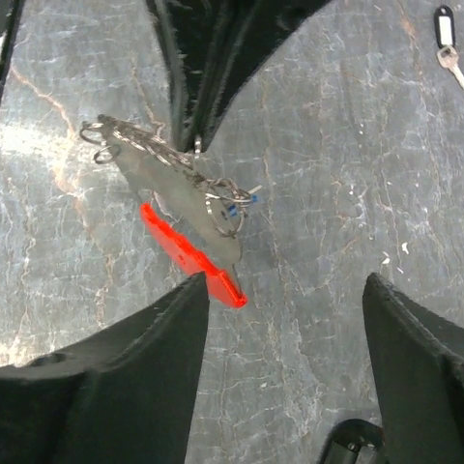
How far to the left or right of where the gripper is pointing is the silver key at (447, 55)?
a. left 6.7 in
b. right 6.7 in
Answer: b.
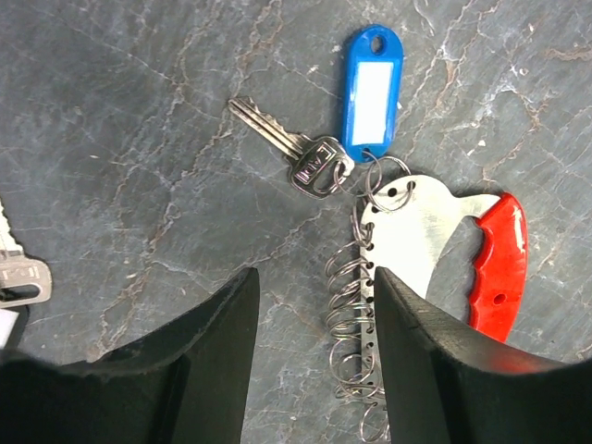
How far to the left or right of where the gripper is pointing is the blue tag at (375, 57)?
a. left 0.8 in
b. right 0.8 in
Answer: b.
